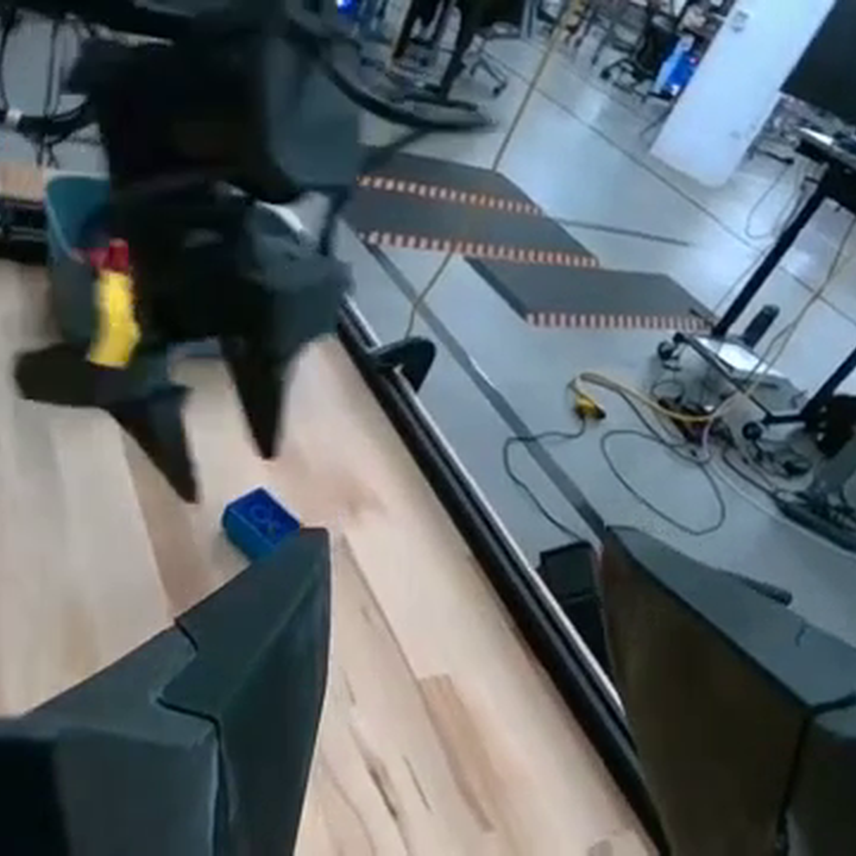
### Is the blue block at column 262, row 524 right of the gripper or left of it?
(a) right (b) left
b

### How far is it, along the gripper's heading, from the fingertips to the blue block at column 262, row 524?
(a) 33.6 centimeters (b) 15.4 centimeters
a

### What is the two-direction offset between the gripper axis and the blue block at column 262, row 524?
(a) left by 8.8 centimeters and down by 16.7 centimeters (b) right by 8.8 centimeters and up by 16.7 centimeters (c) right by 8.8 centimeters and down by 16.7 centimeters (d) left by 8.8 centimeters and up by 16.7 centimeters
a

